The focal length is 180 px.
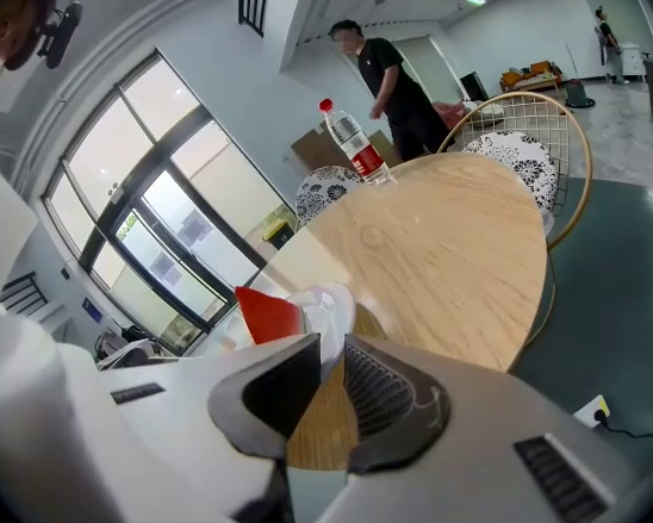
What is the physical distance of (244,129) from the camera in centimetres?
196.4

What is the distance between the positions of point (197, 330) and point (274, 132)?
349.9cm

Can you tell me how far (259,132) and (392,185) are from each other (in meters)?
2.56

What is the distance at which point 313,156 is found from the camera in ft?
7.04

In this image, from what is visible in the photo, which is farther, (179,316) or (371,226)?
(179,316)

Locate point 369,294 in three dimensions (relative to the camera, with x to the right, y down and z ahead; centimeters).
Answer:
(4.0, 3.1, 16.2)

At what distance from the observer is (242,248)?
270.7 cm

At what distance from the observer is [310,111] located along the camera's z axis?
2110 mm

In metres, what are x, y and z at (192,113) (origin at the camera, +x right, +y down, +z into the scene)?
(-2.019, -2.141, 1.814)

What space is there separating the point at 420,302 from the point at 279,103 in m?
2.98

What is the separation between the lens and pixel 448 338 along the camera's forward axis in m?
0.09

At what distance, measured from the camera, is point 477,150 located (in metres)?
0.41

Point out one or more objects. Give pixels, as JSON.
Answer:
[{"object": "slice", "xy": [262, 313]}]

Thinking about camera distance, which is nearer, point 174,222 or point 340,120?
point 340,120

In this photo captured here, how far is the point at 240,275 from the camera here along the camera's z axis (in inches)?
110.86

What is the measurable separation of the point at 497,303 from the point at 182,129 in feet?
11.33

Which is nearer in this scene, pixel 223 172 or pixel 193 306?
pixel 223 172

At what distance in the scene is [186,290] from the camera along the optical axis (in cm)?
256.9
